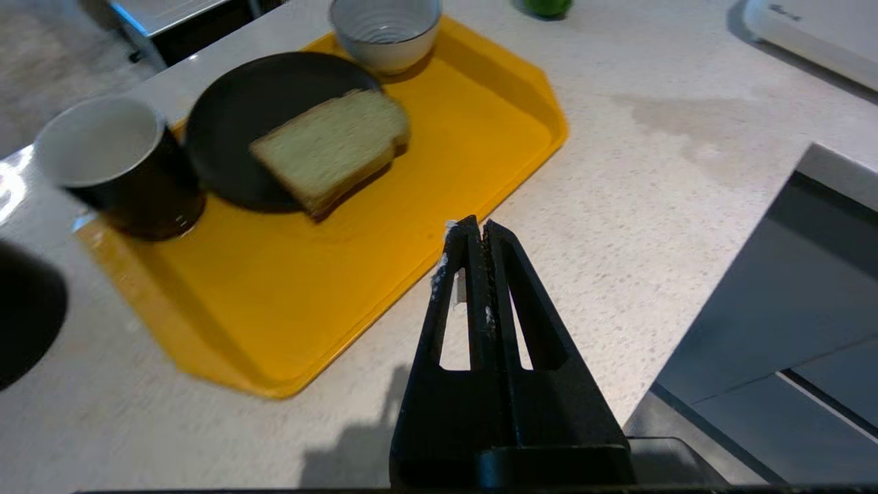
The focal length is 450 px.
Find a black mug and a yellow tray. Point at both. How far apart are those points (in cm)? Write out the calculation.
Black mug: at (108, 153), depth: about 37.0 cm
Yellow tray: at (254, 293), depth: about 37.4 cm
Gap in the image plane: about 16.7 cm
Depth gap = 37.4 - 37.0 = 0.4 cm
Straight-line distance = sqrt(gap in the image plane^2 + depth gap^2) = sqrt(16.7^2 + 0.4^2) = 16.7 cm
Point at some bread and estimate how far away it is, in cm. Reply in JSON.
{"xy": [333, 145], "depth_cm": 40.8}
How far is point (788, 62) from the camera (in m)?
0.526
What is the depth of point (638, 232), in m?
0.407
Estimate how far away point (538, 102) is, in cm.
46.5
